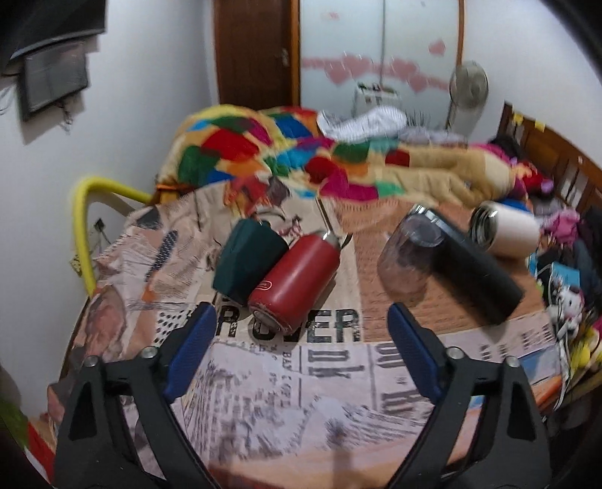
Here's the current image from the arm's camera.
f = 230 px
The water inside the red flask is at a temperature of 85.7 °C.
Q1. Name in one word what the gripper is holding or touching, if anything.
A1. Nothing

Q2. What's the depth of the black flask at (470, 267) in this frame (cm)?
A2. 23.5

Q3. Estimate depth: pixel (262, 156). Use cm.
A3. 66.1

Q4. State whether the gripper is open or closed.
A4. The gripper is open.

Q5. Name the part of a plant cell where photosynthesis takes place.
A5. Photosynthesis takes place in the chloroplasts.

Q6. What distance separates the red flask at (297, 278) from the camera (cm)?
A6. 23.3

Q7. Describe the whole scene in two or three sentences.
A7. Several drink containers, including a red flask, a dark green cup, a clear cup and a black flask, lie or stand on a surface covered with a newspaper-print cloth. Behind it is a colorful patchwork blanket on what looks like a bed, with a fan and a glass panel decorated with hearts at the back. A black two-fingered gripper with blue pads reaches in from the bottom of the view.

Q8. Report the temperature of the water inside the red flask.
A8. The water inside the red flask is at 85.7 °C.

